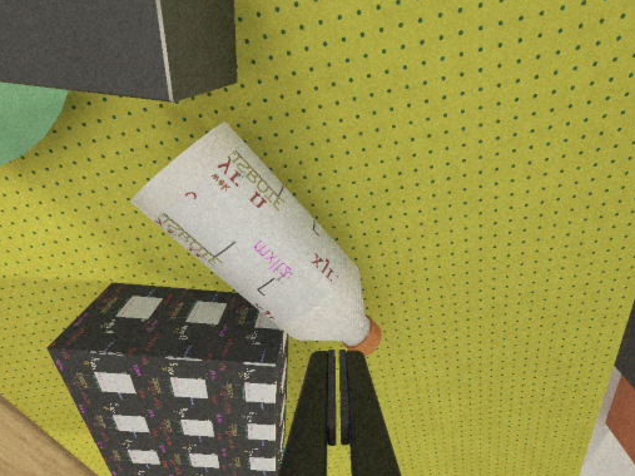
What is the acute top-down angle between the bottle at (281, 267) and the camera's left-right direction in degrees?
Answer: Approx. 51°.
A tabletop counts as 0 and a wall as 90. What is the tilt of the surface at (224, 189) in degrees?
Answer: Approx. 40°.
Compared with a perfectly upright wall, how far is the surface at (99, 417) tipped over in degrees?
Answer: Approx. 90°.
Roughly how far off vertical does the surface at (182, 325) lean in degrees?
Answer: Approx. 0°.
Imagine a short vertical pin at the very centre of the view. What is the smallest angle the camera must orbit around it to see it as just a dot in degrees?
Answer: Approx. 32°.
